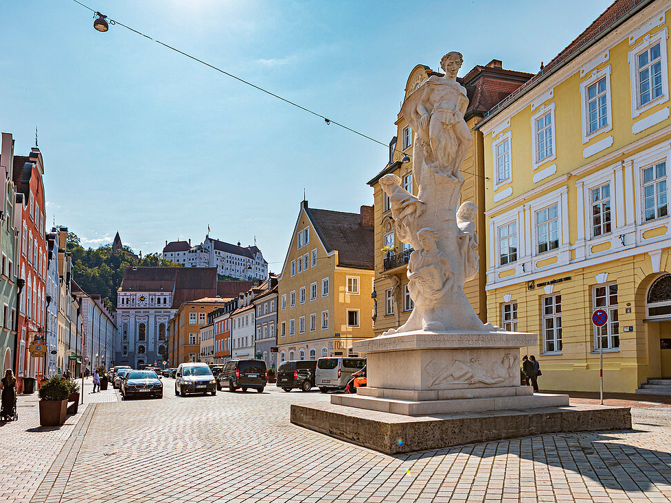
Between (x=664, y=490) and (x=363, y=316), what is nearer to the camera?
(x=664, y=490)

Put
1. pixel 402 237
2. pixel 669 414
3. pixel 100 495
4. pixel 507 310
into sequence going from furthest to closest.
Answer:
1. pixel 507 310
2. pixel 669 414
3. pixel 402 237
4. pixel 100 495

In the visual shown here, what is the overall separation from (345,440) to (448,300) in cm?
261

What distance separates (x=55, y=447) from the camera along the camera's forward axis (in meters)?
11.2

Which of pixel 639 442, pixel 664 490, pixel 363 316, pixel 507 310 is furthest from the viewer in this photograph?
pixel 363 316

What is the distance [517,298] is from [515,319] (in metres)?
0.98

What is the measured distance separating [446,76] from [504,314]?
806 inches

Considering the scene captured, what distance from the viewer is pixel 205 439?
10.9 meters

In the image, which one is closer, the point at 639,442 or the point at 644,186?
the point at 639,442

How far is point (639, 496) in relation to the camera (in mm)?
5425

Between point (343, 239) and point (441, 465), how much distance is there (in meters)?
45.2

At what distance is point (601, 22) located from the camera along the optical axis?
2704cm

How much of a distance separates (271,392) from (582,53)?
73.6 feet

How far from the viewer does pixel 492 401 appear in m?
9.20

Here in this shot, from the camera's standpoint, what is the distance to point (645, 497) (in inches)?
211

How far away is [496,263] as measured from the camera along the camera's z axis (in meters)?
30.4

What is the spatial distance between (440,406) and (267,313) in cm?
5691

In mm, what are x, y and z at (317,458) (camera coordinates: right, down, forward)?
(-222, 2572, 8108)

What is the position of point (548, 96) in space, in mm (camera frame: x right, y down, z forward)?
(8626, -6287, 26485)

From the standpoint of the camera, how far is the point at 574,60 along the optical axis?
80.3 feet

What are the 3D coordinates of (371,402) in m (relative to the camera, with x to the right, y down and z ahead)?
(0.55, 2.27, 9.81)

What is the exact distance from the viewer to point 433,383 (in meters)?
9.16
